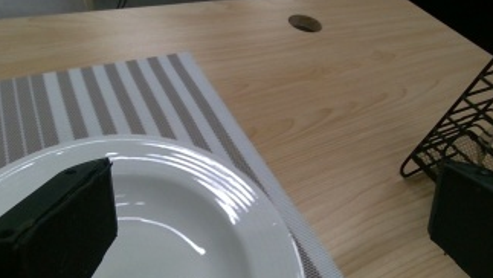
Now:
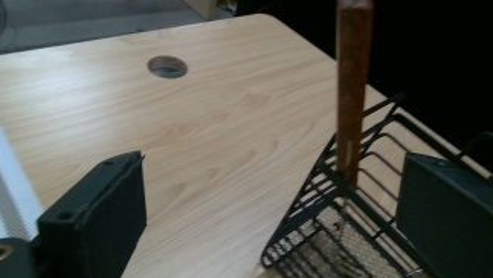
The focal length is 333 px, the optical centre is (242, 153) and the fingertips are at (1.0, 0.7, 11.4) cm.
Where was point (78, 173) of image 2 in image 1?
[248, 89]
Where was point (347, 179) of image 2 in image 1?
out of view
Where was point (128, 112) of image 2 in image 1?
[279, 53]
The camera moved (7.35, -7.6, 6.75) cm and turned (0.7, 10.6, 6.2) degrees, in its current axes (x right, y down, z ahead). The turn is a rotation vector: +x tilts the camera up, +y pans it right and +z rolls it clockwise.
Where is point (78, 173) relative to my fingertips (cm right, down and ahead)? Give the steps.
In image 1: (248, 89)
Lens distortion: small
With the camera's turn undone = (248, 89) rotated by (-0.7, -10.6, -6.2) degrees = (179, 95)
Shift in x = 179 − 78 = 101 px
Pixels from centre = 179 − 242 = -63 px
Depth = (focal length × move right − pixels from centre × move ahead) / shift = (333 × 7.35 − (-63) × 6.75) / 101 = (2447.55 − (-425.25)) / 101 = 2872.8 / 101 = 28.4 cm
Right of the camera ≈ -14.2 cm
Down from the camera ≈ 1.7 cm
Offset = (right, down, depth) − fingertips = (-14.2, 1.7, 28.4) − (1.0, 0.7, 11.4) = (-15.2, 1.0, 17.0) cm
Between the fingers? no
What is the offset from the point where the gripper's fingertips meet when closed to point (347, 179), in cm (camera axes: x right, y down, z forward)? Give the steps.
In image 1: out of view, so can't triangulate
Estimated depth ≈ 15.1 cm
Right of the camera = (x − centre x) × depth / focal length = (347 − 242) × 15.1 / 333 = 4.8 cm
Down from the camera = (y − centre y) × depth / focal length = (179 − 153) × 15.1 / 333 = 1.2 cm
Offset = (right, down, depth) − fingertips = (4.8, 1.2, 15.1) − (1.0, 0.7, 11.4) = (3.8, 0.5, 3.7) cm
Between the fingers? no
